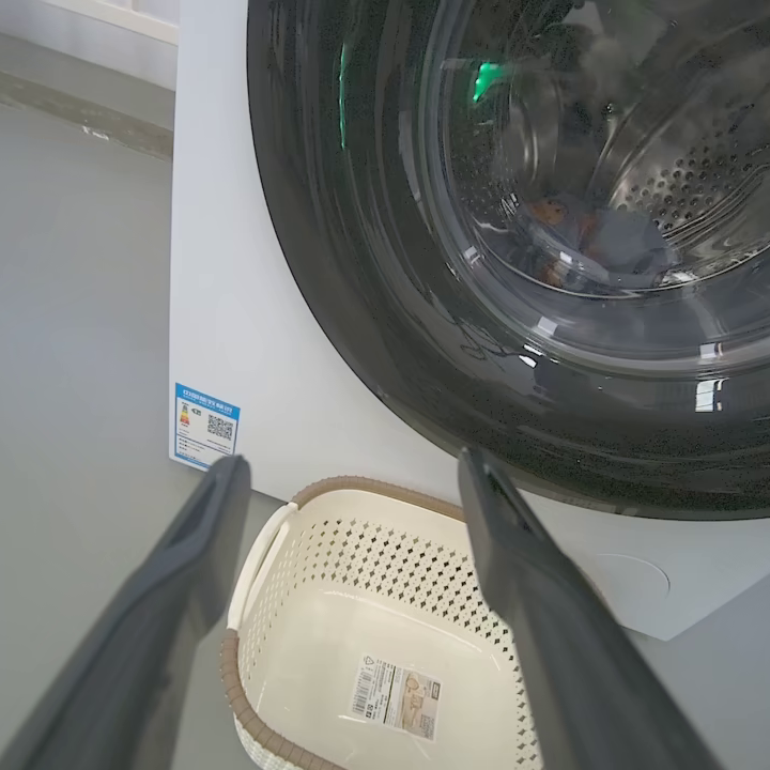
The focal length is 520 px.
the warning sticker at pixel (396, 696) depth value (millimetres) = 455
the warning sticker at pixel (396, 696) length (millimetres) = 75
